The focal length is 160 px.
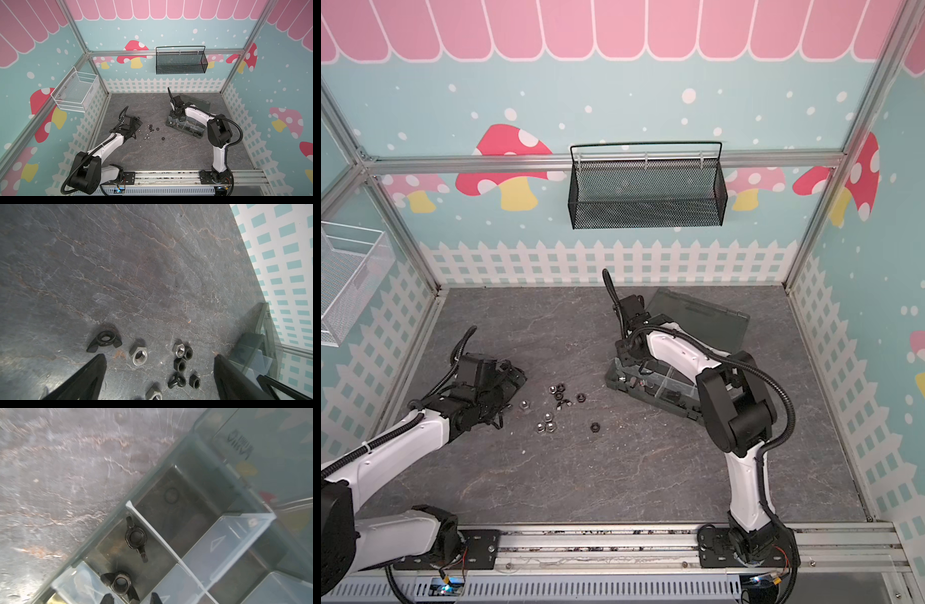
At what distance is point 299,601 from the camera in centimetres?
13.5

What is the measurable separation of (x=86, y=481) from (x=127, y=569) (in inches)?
3.59

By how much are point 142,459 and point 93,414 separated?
0.07 metres

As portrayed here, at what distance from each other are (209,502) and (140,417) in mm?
105

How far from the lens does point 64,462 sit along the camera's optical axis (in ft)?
0.48

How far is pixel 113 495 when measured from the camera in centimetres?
15.3

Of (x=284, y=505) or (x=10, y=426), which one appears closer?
(x=10, y=426)

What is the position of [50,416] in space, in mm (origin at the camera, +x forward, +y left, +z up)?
(146, 105, 83)

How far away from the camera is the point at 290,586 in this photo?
5.81 inches

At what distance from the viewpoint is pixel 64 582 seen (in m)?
0.09

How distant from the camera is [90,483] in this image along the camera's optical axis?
5.88 inches

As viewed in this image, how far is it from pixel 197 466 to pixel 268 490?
0.292 ft

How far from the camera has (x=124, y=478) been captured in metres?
0.16

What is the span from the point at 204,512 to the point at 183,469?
4.4 centimetres

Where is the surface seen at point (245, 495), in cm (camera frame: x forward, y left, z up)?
(12.5, -6.3, 0.6)

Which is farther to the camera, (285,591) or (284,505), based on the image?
(284,505)

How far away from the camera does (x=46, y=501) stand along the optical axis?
0.14 metres

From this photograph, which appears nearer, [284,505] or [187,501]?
[187,501]

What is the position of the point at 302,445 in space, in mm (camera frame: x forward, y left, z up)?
(190, -146, 56)

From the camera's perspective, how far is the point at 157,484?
0.518ft

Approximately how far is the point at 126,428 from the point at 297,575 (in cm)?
19.5
